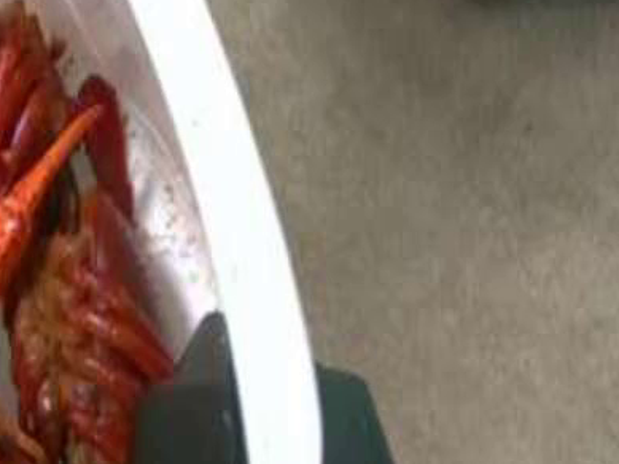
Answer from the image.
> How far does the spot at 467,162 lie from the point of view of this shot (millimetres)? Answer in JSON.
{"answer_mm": 696}
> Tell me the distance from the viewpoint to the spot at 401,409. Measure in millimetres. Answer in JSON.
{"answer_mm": 675}
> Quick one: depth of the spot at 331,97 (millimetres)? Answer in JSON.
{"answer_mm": 716}
